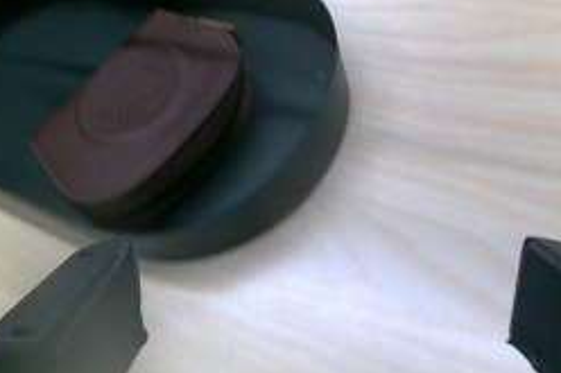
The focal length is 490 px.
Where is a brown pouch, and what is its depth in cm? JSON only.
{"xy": [132, 143], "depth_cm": 22.1}
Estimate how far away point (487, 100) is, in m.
0.207
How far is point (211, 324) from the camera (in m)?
0.201
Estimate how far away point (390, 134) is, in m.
0.214
